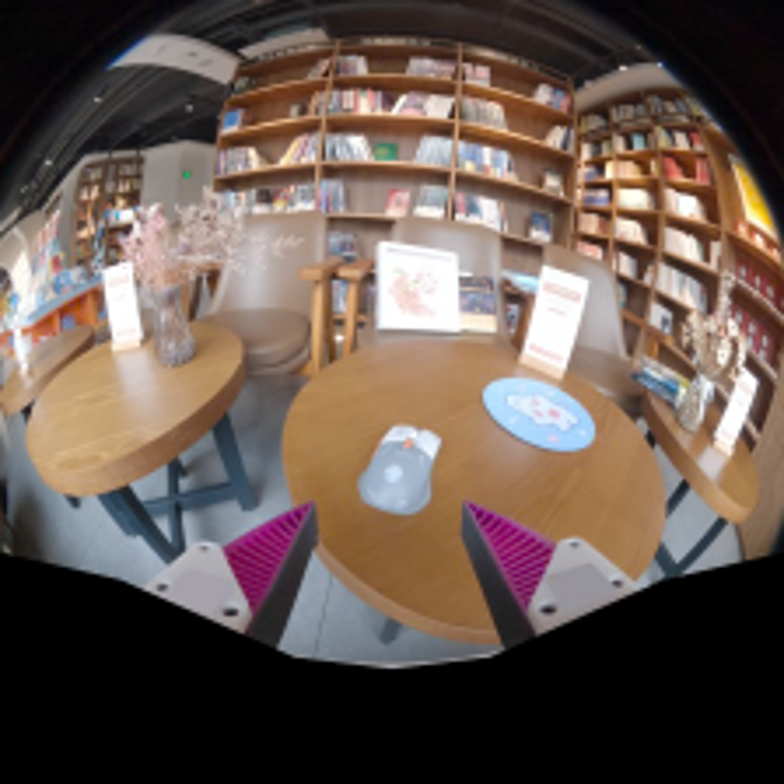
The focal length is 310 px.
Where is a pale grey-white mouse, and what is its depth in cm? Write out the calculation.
Pixel: (404, 463)
Endpoints: (369, 463), (427, 475)
Size in the image = √((427 − 369)² + (475 − 463)²) = 59 px
True size ≈ 5.7 cm
Depth = focal length × true size / size in the image = 310 × 5.7 / 59 = 29.9 cm
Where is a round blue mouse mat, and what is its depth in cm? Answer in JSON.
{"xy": [540, 414], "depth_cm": 44.5}
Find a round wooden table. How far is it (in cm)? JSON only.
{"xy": [386, 554], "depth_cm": 23.9}
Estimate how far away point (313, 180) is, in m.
1.775
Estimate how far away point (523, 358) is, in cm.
61.7
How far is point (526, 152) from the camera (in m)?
1.529
